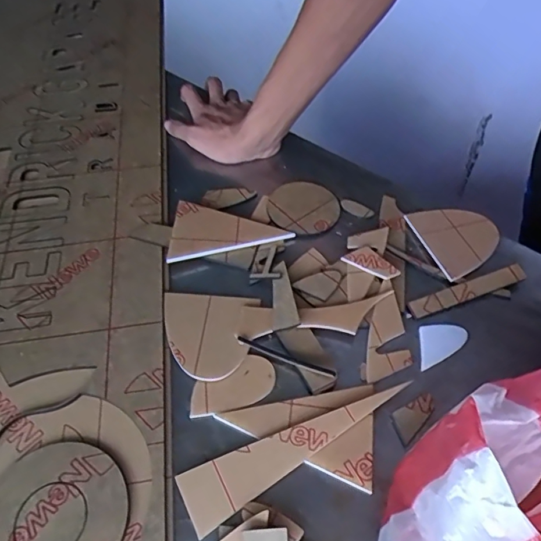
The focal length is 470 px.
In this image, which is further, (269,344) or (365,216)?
(365,216)

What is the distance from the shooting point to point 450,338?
37.7 centimetres

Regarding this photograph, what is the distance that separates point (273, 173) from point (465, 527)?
37.8 centimetres

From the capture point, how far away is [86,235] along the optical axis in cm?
44.4

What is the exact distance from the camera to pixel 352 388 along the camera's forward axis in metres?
0.352

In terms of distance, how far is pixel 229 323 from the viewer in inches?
15.17

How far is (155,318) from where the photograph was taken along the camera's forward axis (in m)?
0.389

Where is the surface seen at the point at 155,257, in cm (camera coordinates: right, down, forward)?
(-10.6, -1.2, 42.7)

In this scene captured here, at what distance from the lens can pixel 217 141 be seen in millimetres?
499

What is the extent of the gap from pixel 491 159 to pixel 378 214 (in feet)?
3.073

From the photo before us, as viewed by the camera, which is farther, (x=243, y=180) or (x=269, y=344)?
(x=243, y=180)

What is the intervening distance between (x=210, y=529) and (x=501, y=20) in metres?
1.209

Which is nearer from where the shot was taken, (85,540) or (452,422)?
(452,422)

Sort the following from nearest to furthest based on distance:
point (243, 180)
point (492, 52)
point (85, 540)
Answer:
point (85, 540) → point (243, 180) → point (492, 52)

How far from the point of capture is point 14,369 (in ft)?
1.191

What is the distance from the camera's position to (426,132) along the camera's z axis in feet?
3.712

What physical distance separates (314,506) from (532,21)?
1.239m

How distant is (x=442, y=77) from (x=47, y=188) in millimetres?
930

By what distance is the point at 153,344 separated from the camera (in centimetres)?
37.3

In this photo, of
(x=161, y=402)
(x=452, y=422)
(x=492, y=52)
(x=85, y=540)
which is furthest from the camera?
(x=492, y=52)

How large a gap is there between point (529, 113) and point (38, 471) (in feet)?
4.348

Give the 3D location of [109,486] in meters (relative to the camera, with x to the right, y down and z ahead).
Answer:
(-0.107, 0.143, 0.311)

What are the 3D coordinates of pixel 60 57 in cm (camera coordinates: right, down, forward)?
(-28.9, -29.4, 64.3)
